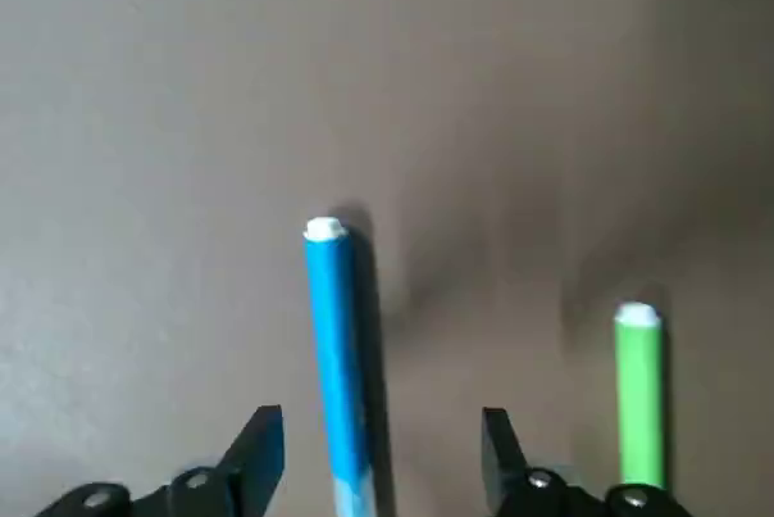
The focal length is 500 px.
<question>Relative to my gripper, is the green marker at pixel 640,402 on the left or the right?</question>
<answer>right</answer>
<question>So if I just push forward from here, do I pass within 1 centimeter of the blue marker at pixel 336,349? Yes or no?</question>
<answer>No</answer>
<question>Looking down the gripper's axis, how far ahead of the tips is the green marker at pixel 640,402? Use cm. Round it.</question>
<answer>4</answer>
